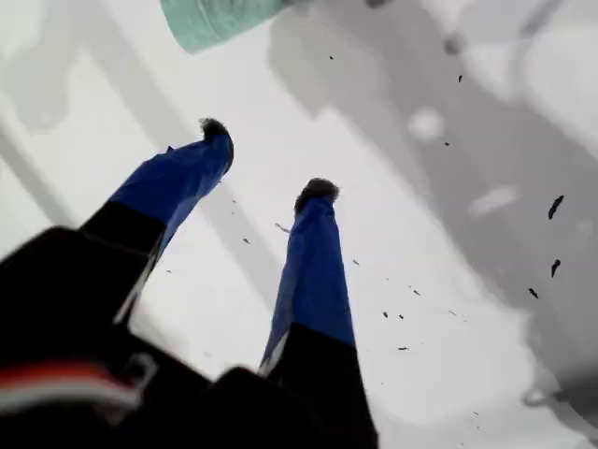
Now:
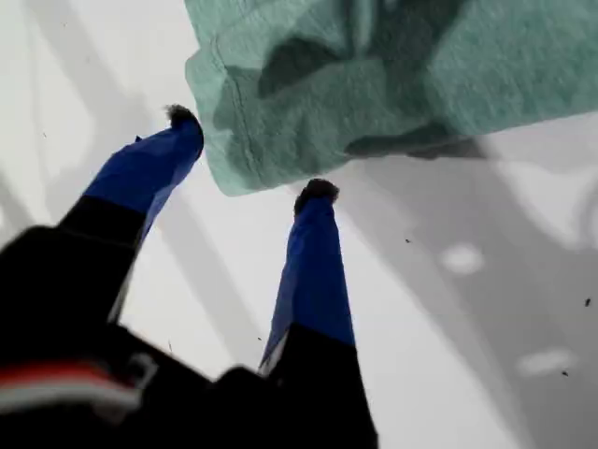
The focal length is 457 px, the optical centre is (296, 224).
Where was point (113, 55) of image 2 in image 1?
out of view
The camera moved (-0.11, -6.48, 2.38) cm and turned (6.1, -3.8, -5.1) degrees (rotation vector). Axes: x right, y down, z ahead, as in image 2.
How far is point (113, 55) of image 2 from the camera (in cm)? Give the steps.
Same point in image 1: out of view, so can't triangulate
Depth by eye: about 19.7 cm
